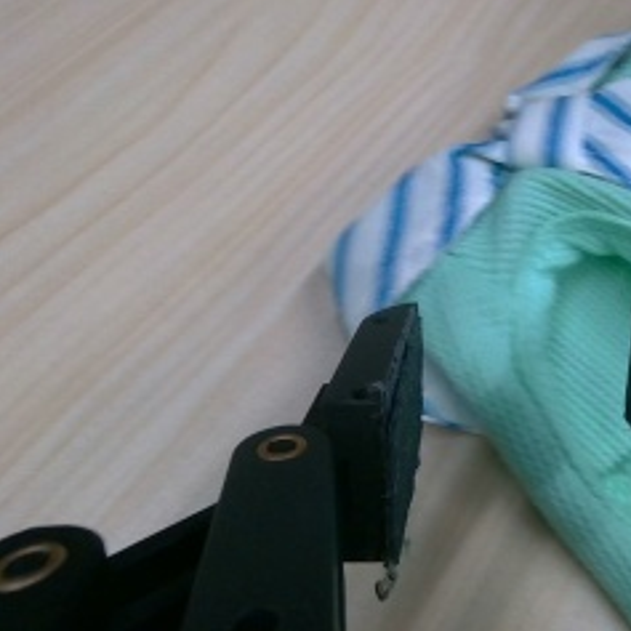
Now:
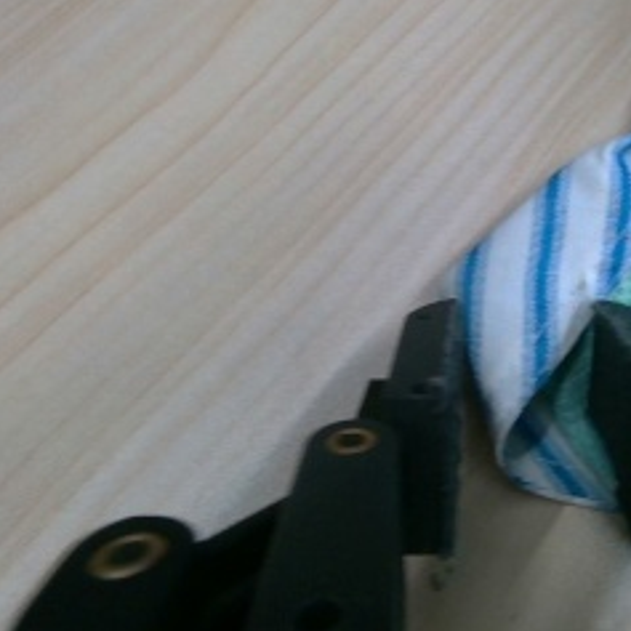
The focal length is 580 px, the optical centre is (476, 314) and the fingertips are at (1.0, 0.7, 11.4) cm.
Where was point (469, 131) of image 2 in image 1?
[363, 161]
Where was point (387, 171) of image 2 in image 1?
[301, 190]
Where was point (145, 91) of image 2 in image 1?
[125, 132]
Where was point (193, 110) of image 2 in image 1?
[160, 146]
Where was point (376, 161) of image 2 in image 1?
[294, 183]
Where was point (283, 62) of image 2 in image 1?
[229, 112]
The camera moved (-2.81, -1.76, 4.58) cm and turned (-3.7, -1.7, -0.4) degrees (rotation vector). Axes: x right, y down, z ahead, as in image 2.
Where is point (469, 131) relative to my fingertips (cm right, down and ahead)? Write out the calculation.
Match in image 1: (363, 161)
Lens distortion: small
With the camera's turn undone = (363, 161) rotated by (3.7, 1.7, 0.4) degrees = (380, 120)
Disparity in x = 380 - 469 = -89 px
Pixels from centre = 380 - 476 = -96 px
Depth = (focal length · move right - pixels from centre · move ahead) / disparity = (580 · (-2.81) - (-96) · 4.58) / (-89) = (-1629.8 - (-439.68)) / (-89) = -1190.12 / (-89) = 13.4 cm
Right of the camera = (x - centre x) · depth / focal length = (469 - 476) · 13.4 / 580 = -0.2 cm
Down from the camera = (y - centre y) · depth / focal length = (131 - 314) · 13.4 / 580 = -4.2 cm
Offset = (right, down, depth) - fingertips = (-0.2, -4.2, 13.4) - (1.0, 0.7, 11.4) = (-1.2, -4.9, 2.0) cm
Between the fingers? no
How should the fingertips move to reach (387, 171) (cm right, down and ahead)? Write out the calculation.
Match in image 1: (301, 190)
Lens distortion: small
With the camera's turn undone = (301, 190) rotated by (3.7, 1.7, 0.4) degrees = (318, 150)
Disparity in x = 318 - 387 = -69 px
Pixels from centre = 318 - 476 = -158 px
Depth = (focal length · move right - pixels from centre · move ahead) / disparity = (580 · (-2.81) - (-158) · 4.58) / (-69) = (-1629.8 - (-723.64)) / (-69) = -906.16 / (-69) = 13.1 cm
Right of the camera = (x - centre x) · depth / focal length = (387 - 476) · 13.1 / 580 = -2.0 cm
Down from the camera = (y - centre y) · depth / focal length = (171 - 314) · 13.1 / 580 = -3.2 cm
Offset = (right, down, depth) - fingertips = (-2.0, -3.2, 13.1) - (1.0, 0.7, 11.4) = (-3.0, -3.9, 1.7) cm
Between the fingers? no
